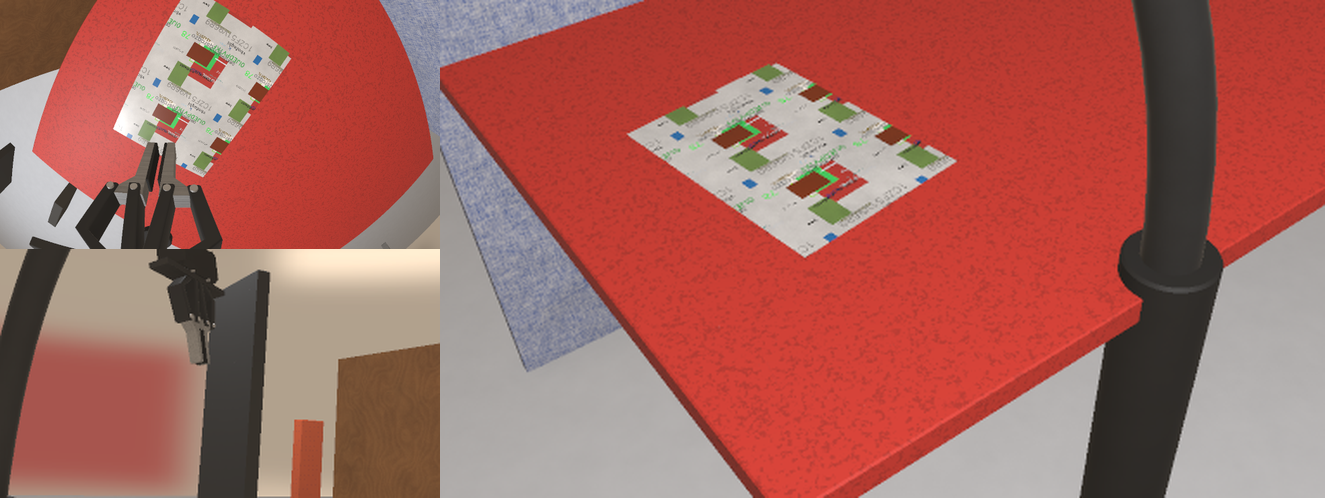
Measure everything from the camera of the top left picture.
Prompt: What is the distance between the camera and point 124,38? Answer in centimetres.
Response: 30.9 cm.

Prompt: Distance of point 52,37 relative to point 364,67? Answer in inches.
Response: 36.6 in.

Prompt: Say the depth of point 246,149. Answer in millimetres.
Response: 407 mm.

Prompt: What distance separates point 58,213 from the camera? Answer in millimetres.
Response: 997 mm.

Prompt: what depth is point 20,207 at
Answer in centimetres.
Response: 130.0 cm.

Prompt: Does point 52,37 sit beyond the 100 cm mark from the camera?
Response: No.

